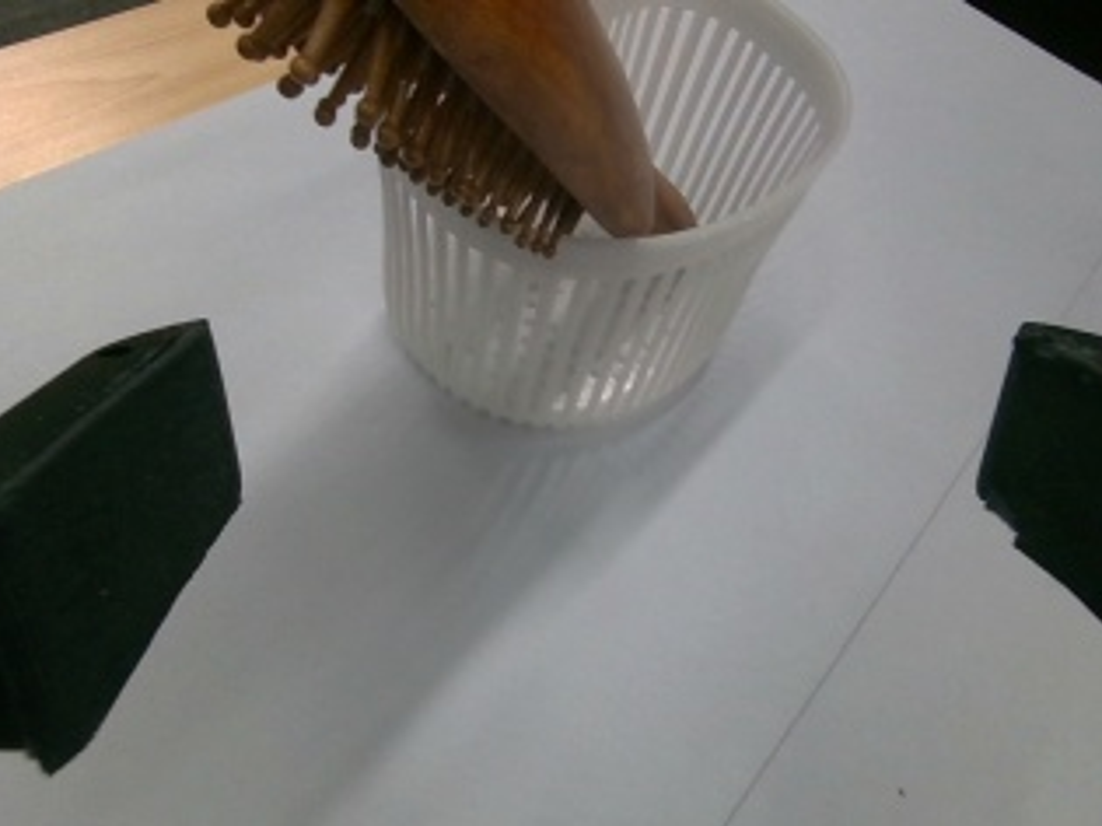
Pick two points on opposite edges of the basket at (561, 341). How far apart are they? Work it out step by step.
Actual size ≈ 15.3 cm
Opposite edges: (424, 366), (822, 46)
Size in the image = √((822 − 424)² + (366 − 46)²) = 511 px
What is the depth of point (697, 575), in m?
0.229
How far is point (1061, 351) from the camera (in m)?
0.079
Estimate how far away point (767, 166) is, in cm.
23.9
